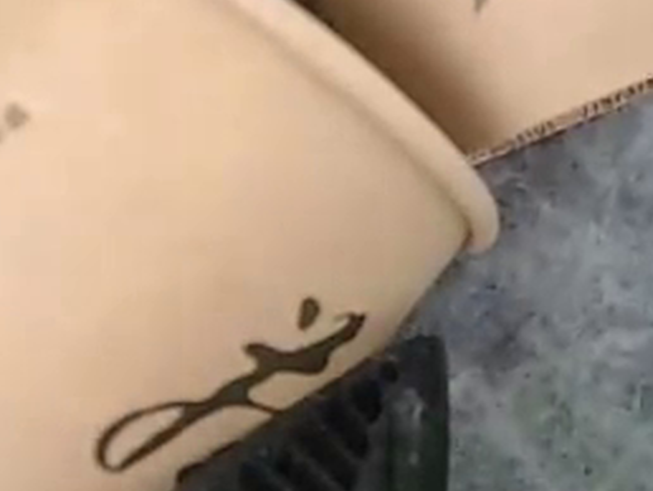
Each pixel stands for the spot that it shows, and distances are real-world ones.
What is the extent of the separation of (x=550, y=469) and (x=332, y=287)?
62 mm

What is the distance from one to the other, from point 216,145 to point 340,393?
2.9 cm

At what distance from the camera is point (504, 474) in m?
0.156

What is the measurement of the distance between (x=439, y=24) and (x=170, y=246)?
4.1cm

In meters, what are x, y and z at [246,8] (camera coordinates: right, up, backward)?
(-0.006, 0.019, -0.093)

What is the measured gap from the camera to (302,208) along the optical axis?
10.3 centimetres

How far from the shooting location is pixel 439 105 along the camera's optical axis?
12.6 cm

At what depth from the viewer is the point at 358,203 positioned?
10.5 centimetres

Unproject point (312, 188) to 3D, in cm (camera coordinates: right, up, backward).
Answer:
(-0.1, 0.5, -10.2)

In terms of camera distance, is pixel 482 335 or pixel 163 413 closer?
pixel 163 413

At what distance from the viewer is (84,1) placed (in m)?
0.094

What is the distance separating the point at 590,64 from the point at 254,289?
4.2 centimetres

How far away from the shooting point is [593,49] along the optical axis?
0.376ft

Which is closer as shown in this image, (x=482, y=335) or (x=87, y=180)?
(x=87, y=180)

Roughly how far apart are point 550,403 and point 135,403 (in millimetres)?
73

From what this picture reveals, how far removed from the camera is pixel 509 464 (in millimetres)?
156

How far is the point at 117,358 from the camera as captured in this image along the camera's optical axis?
100mm

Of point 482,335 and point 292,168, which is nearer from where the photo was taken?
point 292,168

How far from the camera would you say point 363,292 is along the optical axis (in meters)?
0.112

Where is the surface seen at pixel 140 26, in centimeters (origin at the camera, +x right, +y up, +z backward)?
(-1.5, 1.7, -9.4)
